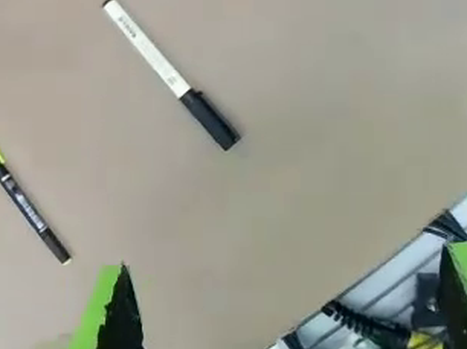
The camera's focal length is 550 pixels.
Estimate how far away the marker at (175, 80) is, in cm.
39.5
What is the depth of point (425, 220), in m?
0.389
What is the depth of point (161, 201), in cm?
40.8
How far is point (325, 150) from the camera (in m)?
0.388
